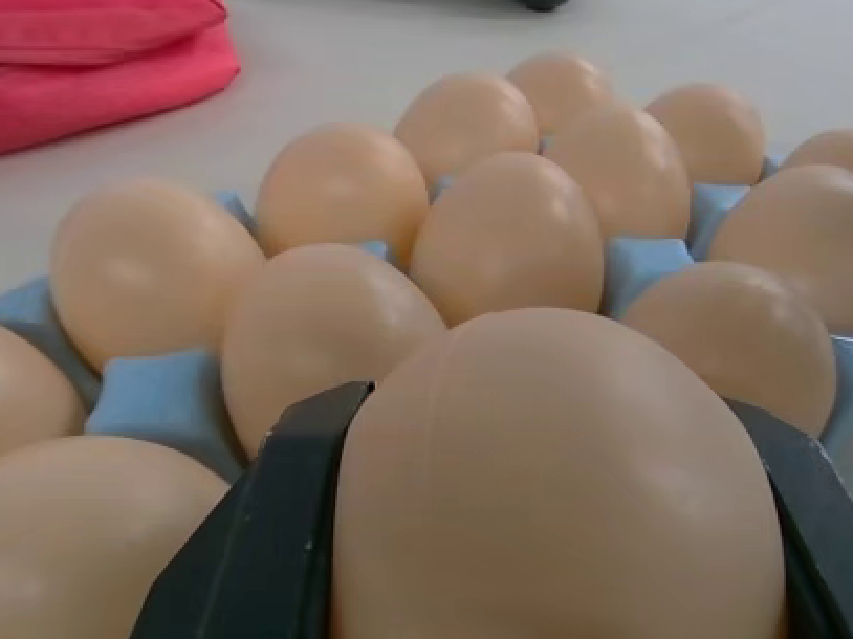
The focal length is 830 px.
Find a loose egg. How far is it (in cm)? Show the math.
Pixel: (554, 568)
Edge pixels: (334, 583), (784, 583)
Span in pixels = 784 − 334 = 450 px
Physical span ≈ 3.4 cm
Distance = focal length × physical span ÷ span in pixels = 830 × 3.4 ÷ 450 = 6.3 cm
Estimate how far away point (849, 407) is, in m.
0.169
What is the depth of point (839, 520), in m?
0.067
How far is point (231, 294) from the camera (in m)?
0.153
